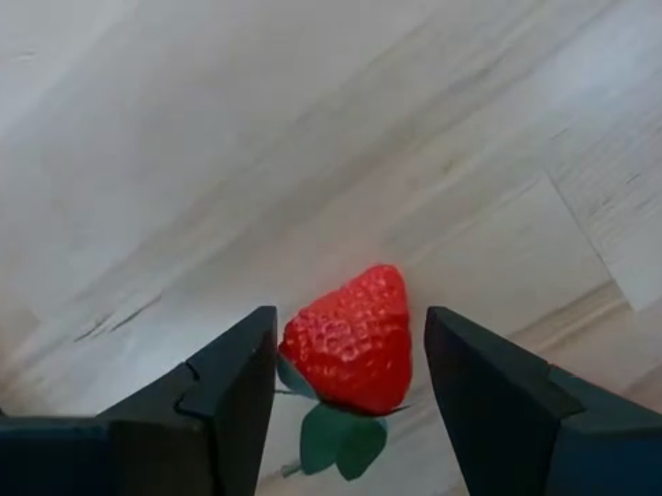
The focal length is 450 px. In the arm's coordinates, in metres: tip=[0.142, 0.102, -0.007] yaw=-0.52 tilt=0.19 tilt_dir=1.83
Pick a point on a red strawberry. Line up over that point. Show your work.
Red strawberry: pixel (345, 345)
Spot straight below the gripper: (360, 329)
Gap right in the image ≈ -0.002 m
Gap up in the image ≈ 0.002 m
Image right, in the arm's axes = (cos(yaw), sin(yaw)) = (cos(-0.52), sin(-0.52)) = (0.868, -0.497)
Image up, in the arm's axes = (-sin(yaw), cos(yaw)) = (0.497, 0.868)
Move = gap right × image right + gap up × image up = -0.002 × (0.868, -0.497) + 0.002 × (0.497, 0.868) = (-0.001, 0.003) m
Goal = tip + move = (0.142, 0.102) + (-0.001, 0.003) = (0.141, 0.105) m
Distance to move = √((-0.001)² + 0.003²) = 0.003 m
Lined up already (within 0.02 m)? 0.003 < 0.02, so yes
